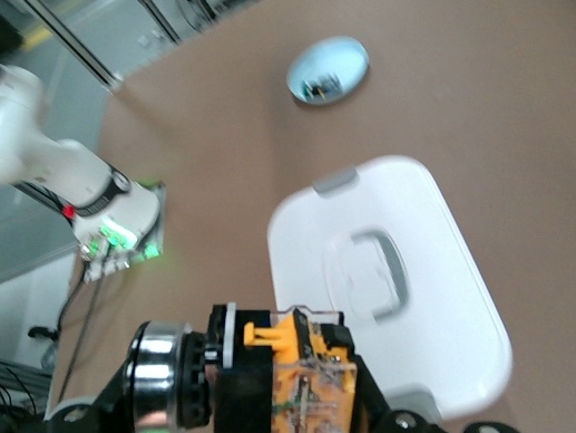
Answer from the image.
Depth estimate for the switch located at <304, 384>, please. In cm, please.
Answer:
11.9 centimetres
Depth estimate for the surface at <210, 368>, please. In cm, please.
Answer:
12.5 centimetres
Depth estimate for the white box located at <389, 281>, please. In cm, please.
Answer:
50.8 centimetres
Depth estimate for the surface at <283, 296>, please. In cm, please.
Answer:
56.1 centimetres
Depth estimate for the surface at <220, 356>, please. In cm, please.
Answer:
12.6 centimetres
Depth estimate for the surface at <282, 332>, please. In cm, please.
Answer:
13.2 centimetres
